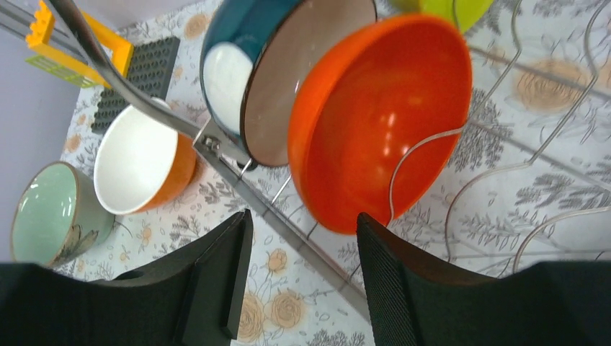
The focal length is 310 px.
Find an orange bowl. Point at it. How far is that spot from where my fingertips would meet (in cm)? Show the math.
Where the fingertips would meet: pixel (302, 215), depth ≈ 14.9 cm
Orange bowl: pixel (385, 94), depth ≈ 16.6 cm
Forward = object depth - fingertip depth = 16.6 - 14.9 = 1.7 cm
Right of the fingertips ≈ 4.4 cm
Down from the fingertips ≈ -6.3 cm
Total distance = √(forward² + right² + down²) = √(1.7² + 4.4² + (-6.3)²) = 7.9 cm
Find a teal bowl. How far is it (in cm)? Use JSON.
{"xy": [62, 189], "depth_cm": 35.6}
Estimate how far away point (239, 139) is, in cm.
15.9
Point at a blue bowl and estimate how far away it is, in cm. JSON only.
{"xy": [270, 36], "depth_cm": 13.1}
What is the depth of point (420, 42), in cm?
14.0
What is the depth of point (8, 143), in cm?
45.4
